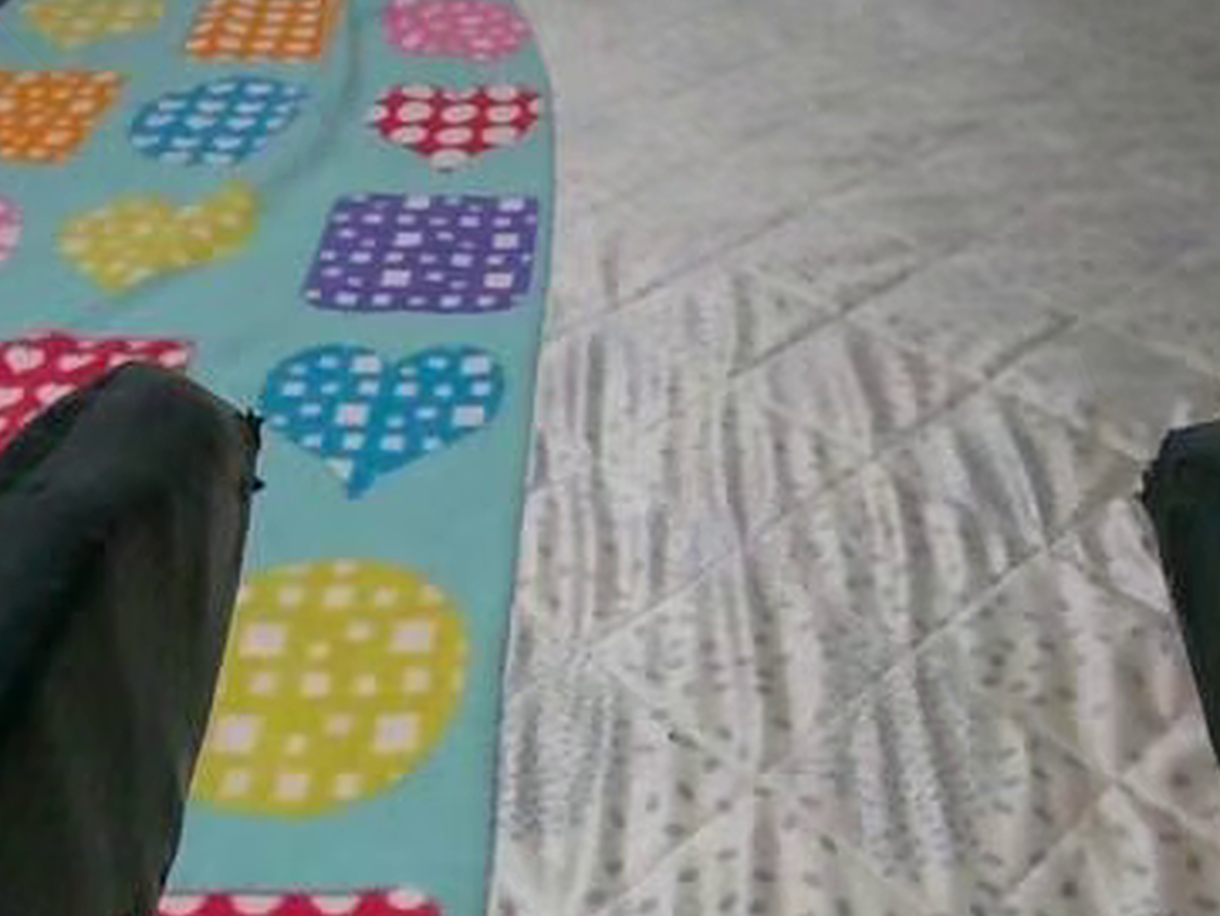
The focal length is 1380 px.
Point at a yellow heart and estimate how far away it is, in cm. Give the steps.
Position in the image: (130, 241)
Edges: (71, 259), (256, 204)
Size in pixels = √((256 - 71)² + (259 - 204)²) = 193 px
Real size ≈ 11.5 cm
Distance = focal length × real size / size in pixels = 1380 × 11.5 / 193 = 82.2 cm
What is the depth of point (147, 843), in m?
0.083
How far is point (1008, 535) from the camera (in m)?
0.626
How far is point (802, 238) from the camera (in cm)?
83.9
